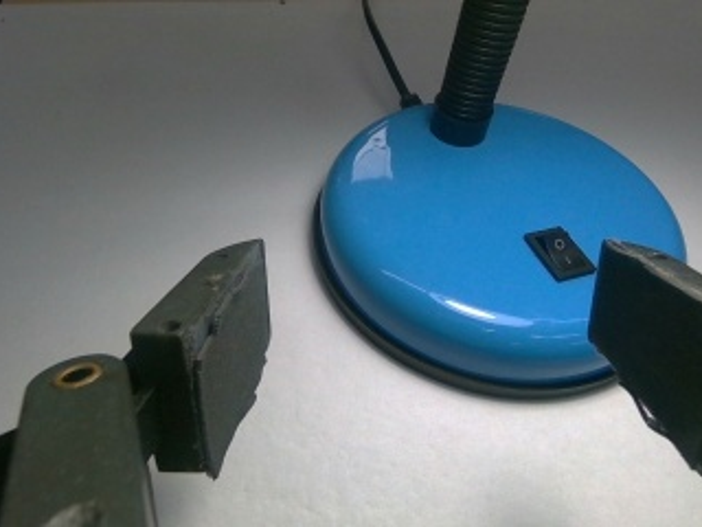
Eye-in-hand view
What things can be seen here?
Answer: A blue round base with a black switch, a ribbed neck, a dark cord and two gripper jaws.
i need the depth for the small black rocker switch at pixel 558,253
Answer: 15.1 cm
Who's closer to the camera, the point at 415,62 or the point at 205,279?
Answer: the point at 205,279
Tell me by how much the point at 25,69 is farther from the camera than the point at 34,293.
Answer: 10.0 cm
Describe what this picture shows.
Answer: A robot gripper's two dark jaws are open in front of a glossy blue lamp-like base with a black switch and a dark ribbed neck, standing on a pale surface.
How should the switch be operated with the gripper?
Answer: Press one end with a closed fingertip.
